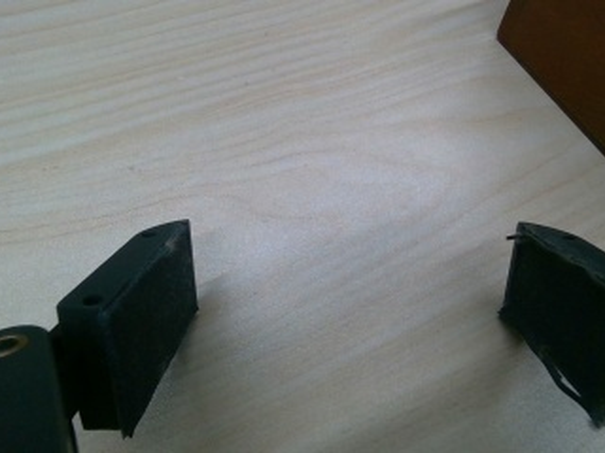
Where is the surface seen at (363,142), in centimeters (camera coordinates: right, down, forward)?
(1.9, -2.6, 12.5)

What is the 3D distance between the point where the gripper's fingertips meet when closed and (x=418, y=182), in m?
0.03

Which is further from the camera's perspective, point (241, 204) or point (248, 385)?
point (241, 204)

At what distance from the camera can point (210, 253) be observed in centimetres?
10.9

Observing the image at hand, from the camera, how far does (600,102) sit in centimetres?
11.5

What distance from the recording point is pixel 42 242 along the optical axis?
0.11 m

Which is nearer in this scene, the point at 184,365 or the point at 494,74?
the point at 184,365

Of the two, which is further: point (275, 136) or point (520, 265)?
point (275, 136)

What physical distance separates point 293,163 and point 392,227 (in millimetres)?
35

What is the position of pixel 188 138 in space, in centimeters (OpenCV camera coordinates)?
(-3.5, -2.7, 12.9)

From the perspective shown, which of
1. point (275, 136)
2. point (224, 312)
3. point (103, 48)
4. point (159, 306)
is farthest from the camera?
point (103, 48)

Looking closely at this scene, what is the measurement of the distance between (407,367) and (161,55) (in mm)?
131

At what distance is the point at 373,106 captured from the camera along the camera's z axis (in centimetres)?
13.2

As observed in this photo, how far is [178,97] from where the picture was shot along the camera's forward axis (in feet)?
0.45

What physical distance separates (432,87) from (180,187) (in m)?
0.09

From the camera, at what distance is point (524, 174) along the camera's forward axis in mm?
118

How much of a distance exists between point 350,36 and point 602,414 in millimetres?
135

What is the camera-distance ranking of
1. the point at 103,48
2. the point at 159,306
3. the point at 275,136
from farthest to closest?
1. the point at 103,48
2. the point at 275,136
3. the point at 159,306

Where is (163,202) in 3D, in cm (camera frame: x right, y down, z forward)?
(-3.9, -0.7, 11.7)

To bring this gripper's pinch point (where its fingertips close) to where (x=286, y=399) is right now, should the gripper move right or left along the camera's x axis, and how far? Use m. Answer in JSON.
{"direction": "left", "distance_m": 0.017}

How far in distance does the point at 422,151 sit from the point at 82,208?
0.328 feet

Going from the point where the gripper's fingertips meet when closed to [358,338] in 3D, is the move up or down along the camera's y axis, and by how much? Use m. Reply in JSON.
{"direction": "down", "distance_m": 0.019}

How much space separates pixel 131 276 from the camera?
0.07m

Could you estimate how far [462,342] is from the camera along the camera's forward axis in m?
0.10

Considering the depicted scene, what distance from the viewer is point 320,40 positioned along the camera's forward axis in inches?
5.87

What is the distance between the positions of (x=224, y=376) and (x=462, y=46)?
0.14m

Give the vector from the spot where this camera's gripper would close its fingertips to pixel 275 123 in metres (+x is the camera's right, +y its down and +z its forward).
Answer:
(-0.022, -0.040, 0.017)
